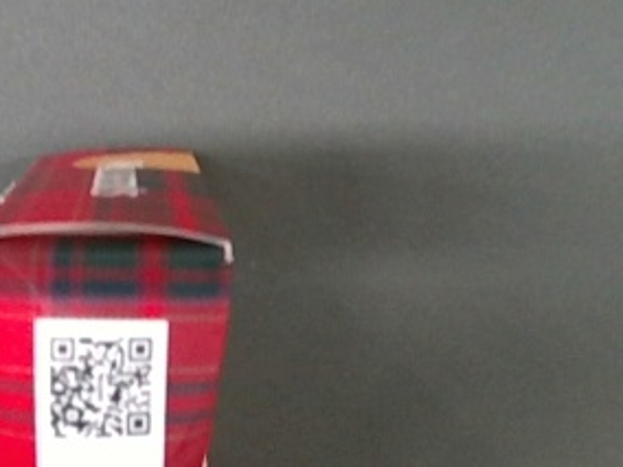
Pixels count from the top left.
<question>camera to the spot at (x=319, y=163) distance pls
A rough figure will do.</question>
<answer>~223 millimetres.</answer>
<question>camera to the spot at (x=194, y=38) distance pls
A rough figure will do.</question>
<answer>~211 millimetres.</answer>
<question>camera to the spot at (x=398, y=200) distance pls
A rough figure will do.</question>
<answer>~230 millimetres.</answer>
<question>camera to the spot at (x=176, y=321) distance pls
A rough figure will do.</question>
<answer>~122 millimetres.</answer>
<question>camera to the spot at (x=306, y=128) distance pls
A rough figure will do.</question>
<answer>~221 millimetres.</answer>
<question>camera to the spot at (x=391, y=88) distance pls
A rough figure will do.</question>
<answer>~223 millimetres.</answer>
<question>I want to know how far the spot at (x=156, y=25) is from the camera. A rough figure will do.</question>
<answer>~208 millimetres.</answer>
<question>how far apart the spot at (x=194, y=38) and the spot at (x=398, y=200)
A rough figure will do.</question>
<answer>~68 millimetres.</answer>
